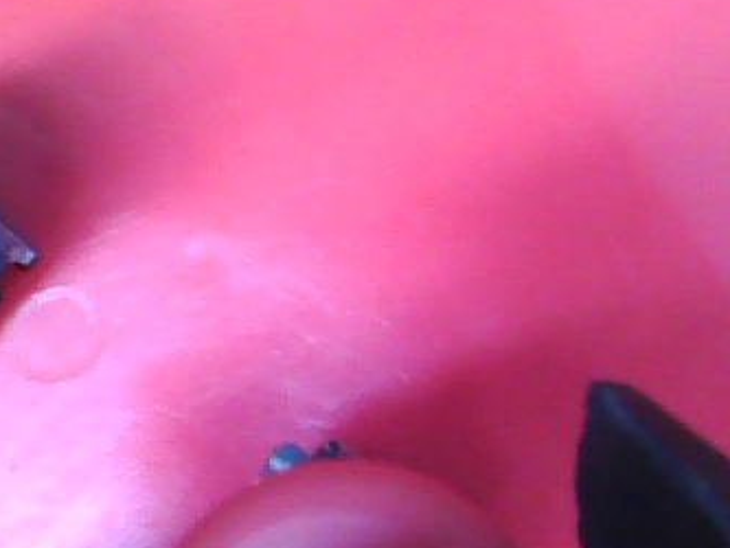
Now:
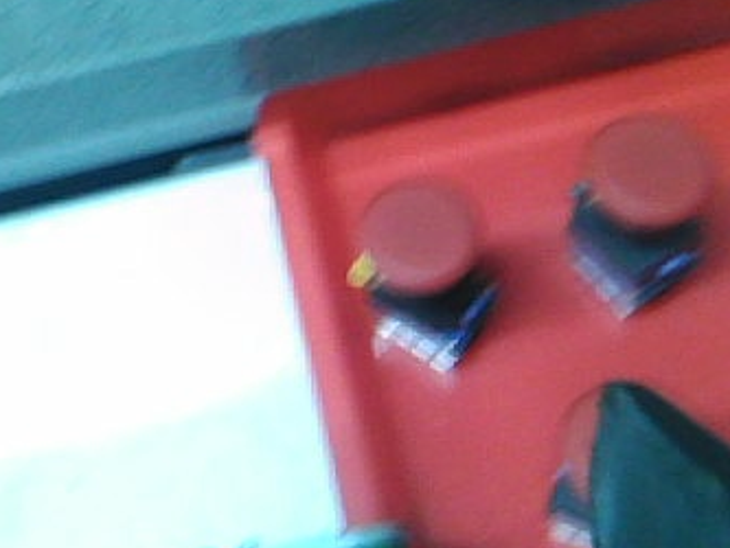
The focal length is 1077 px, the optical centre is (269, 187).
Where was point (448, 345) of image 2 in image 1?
out of view
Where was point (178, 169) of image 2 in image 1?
out of view
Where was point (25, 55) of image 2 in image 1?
out of view
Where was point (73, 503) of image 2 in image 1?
out of view
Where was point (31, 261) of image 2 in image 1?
out of view
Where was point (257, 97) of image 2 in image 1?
out of view
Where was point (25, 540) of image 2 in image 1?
out of view
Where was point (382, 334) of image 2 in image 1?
out of view
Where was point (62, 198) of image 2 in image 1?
out of view
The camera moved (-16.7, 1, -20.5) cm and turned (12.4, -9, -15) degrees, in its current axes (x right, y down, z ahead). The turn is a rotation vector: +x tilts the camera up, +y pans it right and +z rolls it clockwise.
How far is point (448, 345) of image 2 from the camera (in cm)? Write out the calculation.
In image 1: out of view, so can't triangulate
Estimated depth ≈ 36.5 cm
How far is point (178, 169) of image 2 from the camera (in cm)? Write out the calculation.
In image 1: out of view, so can't triangulate
Estimated depth ≈ 44.7 cm
